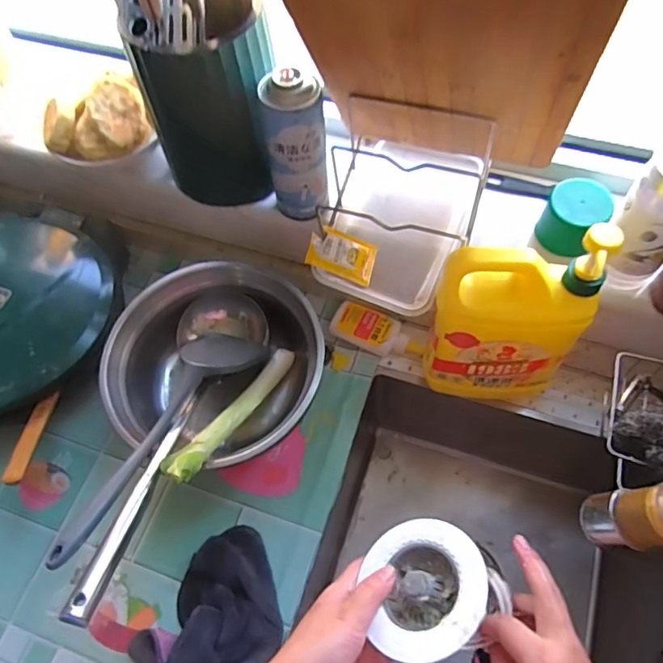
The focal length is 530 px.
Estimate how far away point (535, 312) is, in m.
0.521
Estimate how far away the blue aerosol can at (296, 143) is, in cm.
58.5
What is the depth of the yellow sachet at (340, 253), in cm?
60.4
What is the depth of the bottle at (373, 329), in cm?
71.3
